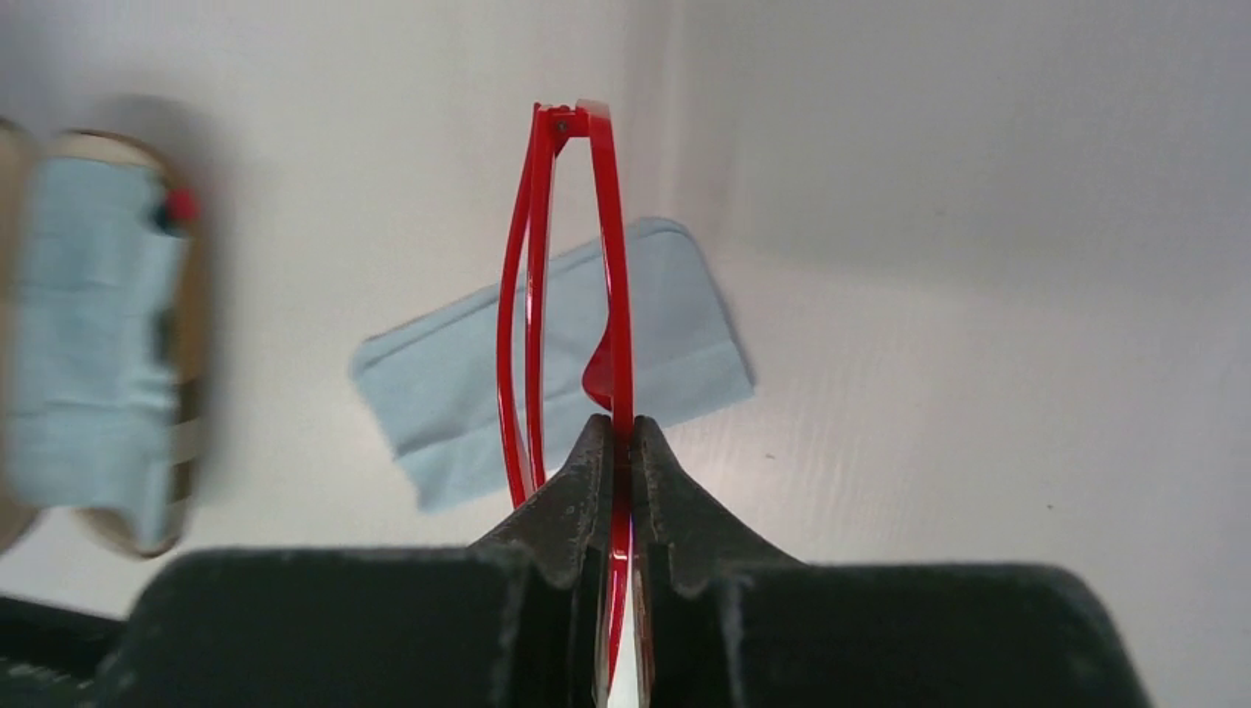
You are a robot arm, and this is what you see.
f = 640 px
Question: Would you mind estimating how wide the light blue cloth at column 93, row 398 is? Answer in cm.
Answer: about 5.1 cm

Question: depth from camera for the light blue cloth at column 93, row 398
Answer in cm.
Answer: about 23.1 cm

